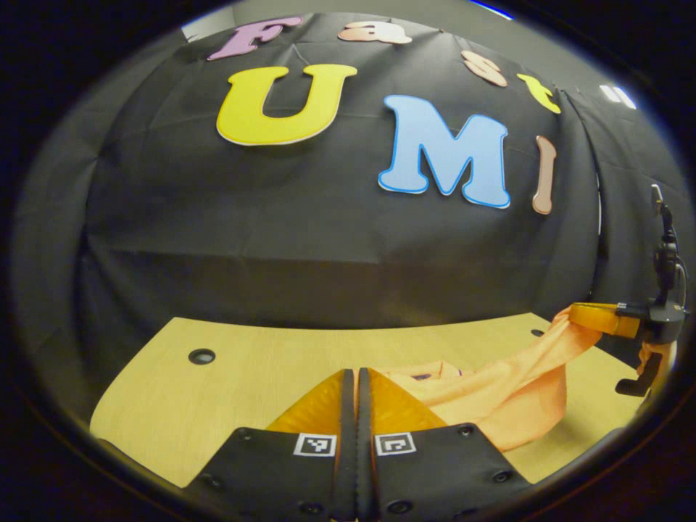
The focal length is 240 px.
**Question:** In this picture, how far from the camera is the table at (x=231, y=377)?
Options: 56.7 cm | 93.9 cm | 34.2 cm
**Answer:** 34.2 cm

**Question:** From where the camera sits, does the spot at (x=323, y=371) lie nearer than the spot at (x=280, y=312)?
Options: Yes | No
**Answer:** Yes

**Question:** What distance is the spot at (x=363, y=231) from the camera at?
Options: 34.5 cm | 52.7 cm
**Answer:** 52.7 cm

